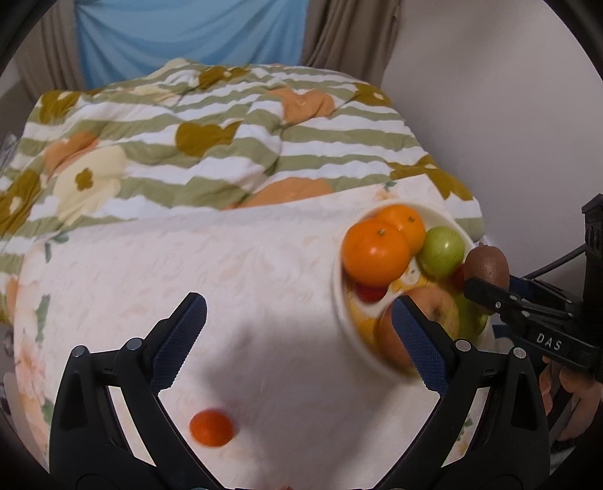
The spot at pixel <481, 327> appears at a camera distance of 16.2 cm.
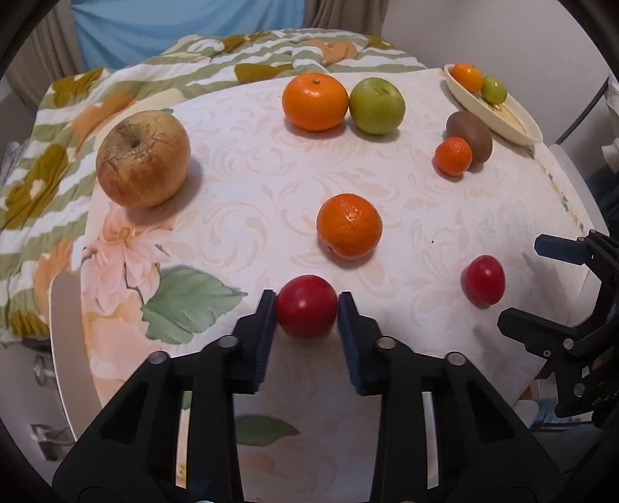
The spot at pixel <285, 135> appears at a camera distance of 19.2 cm.
